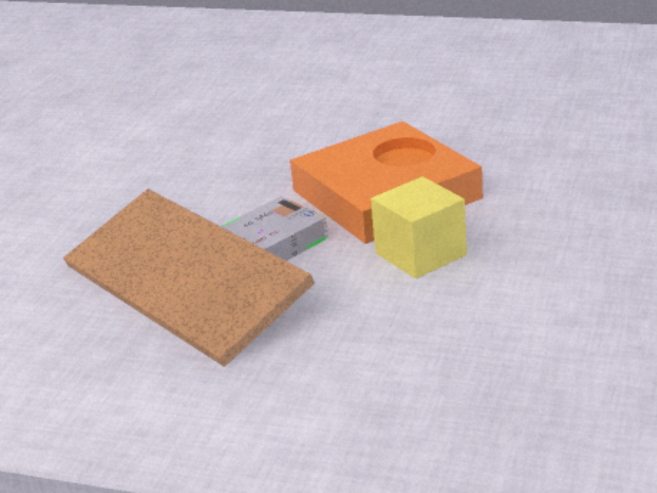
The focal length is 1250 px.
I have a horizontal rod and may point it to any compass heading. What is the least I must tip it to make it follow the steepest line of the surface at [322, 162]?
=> Approx. 0°
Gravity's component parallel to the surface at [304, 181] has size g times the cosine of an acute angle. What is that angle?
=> Approx. 1°
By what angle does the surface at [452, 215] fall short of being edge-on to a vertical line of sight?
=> Approx. 0°
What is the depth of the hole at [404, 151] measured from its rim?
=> Approx. 0.009 m
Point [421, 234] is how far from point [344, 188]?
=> Approx. 0.092 m
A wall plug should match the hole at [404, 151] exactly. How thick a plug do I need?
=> Approx. 0.046 m
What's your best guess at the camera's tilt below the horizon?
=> Approx. 31°
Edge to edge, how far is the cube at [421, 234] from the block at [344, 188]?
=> Approx. 0.012 m
